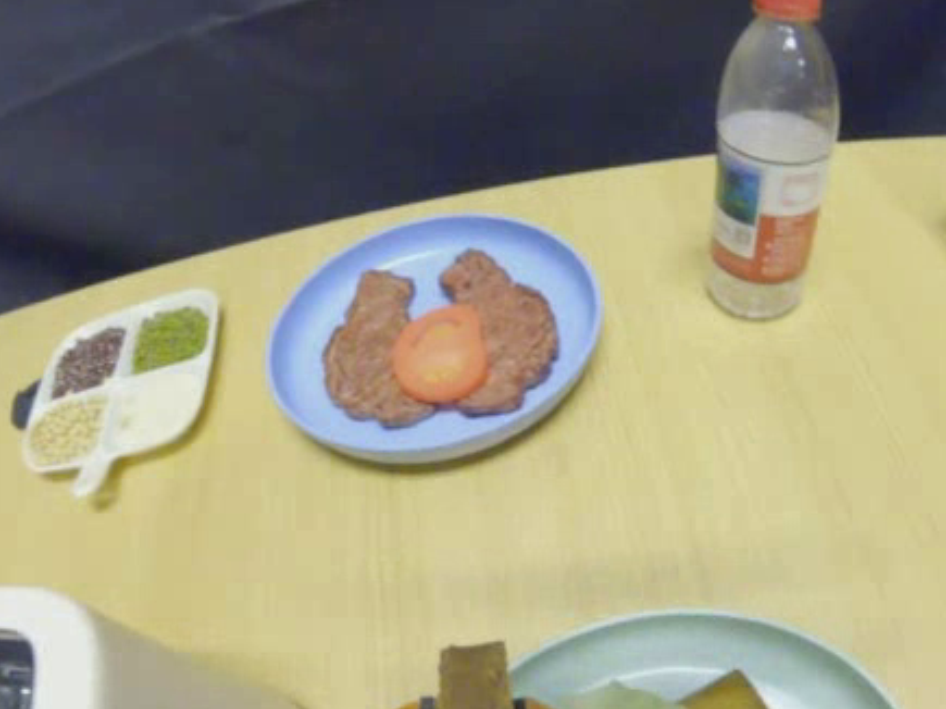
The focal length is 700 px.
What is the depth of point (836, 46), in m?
0.568
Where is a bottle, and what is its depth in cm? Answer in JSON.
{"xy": [783, 72], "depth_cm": 27.9}
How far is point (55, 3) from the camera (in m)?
0.430
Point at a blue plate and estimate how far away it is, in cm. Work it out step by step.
Location: (416, 246)
Endpoints: (274, 393), (597, 285)
Span in pixels = sqrt((597 - 274)^2 + (393 - 285)^2) = 341 px
True span: about 21.4 cm
Depth = focal length * true span / span in pixels = 700 * 21.4 / 341 = 43.9 cm
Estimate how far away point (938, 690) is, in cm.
24.4
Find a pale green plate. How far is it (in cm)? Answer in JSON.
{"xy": [668, 649], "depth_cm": 27.3}
